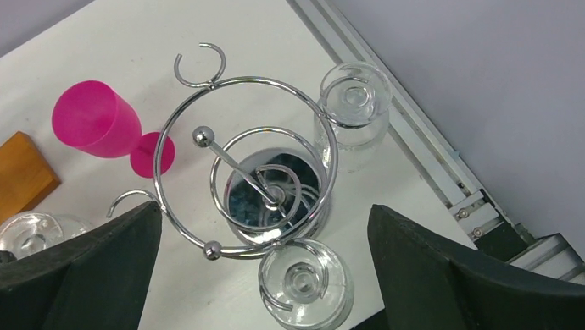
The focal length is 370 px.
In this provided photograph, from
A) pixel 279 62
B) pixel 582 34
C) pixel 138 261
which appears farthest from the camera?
pixel 279 62

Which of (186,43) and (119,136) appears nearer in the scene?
(119,136)

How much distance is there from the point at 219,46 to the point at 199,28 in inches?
2.14

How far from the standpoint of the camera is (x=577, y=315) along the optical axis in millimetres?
51

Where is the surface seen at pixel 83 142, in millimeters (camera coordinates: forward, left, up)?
(422, 250, 27)

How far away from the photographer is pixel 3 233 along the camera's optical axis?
0.865 feet

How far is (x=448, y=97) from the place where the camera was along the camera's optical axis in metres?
0.511

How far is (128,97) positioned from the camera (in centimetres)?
59.2

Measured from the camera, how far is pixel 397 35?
540 mm

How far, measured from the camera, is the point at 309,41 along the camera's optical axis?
0.584 m

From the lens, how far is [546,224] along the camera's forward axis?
0.474 metres

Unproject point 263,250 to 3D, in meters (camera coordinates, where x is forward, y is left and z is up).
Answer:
(0.254, 0.021, -0.059)

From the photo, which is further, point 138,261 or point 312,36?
point 312,36

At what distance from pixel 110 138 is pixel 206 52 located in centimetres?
26.3

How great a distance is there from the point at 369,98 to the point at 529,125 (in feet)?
0.768

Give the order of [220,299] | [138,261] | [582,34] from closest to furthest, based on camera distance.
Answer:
[138,261], [582,34], [220,299]

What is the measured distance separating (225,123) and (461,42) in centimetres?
33.4

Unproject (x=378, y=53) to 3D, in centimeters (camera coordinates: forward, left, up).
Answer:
(60.7, -13.9, 18.2)

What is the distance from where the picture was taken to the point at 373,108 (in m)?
0.290

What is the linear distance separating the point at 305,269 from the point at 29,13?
27.46 inches

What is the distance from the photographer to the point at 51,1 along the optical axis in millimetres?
625

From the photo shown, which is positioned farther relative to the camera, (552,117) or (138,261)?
(552,117)

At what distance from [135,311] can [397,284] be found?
0.084m
